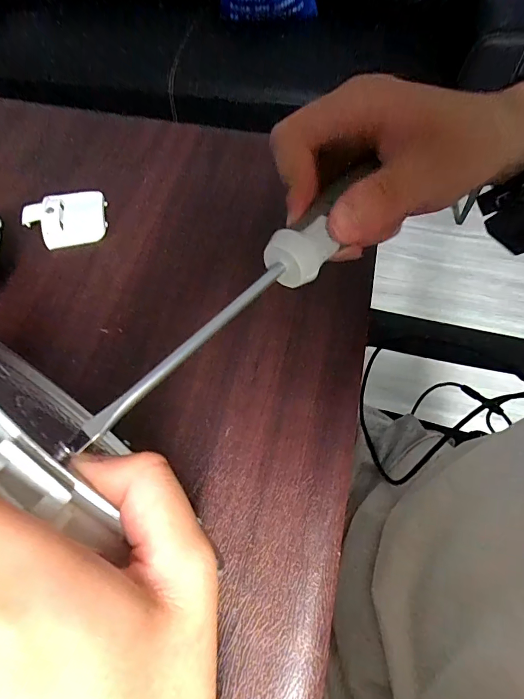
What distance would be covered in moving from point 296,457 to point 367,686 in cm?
22.5

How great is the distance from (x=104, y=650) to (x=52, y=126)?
0.60 meters

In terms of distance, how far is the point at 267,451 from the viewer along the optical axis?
0.31 metres

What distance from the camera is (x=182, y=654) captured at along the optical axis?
10.1 centimetres

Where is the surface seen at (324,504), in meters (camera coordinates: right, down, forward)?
(0.046, 0.114, 0.294)

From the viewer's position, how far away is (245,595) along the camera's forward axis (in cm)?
26.8

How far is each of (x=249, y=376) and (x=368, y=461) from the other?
0.748 ft

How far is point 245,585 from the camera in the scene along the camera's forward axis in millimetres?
270

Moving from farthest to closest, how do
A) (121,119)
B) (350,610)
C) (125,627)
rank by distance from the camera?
(121,119), (350,610), (125,627)

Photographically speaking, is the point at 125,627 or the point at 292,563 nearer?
the point at 125,627

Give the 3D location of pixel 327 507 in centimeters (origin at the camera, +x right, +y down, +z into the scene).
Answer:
(4.8, 11.5, 29.3)

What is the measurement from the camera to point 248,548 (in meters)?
0.28

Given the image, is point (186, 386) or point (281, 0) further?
point (281, 0)

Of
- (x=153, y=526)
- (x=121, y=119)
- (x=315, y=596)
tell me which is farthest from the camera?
(x=121, y=119)

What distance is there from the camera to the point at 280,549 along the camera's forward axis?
28.0 centimetres

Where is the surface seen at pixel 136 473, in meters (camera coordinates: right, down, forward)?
(-0.038, 0.037, 0.121)

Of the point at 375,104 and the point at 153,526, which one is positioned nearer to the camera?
the point at 153,526

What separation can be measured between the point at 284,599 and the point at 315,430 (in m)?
0.12

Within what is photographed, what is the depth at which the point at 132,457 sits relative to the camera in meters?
0.12

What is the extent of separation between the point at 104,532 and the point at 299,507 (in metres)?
0.20

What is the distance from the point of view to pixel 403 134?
0.17 meters

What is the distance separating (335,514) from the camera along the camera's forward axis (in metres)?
0.29

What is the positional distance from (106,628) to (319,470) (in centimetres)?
23.7
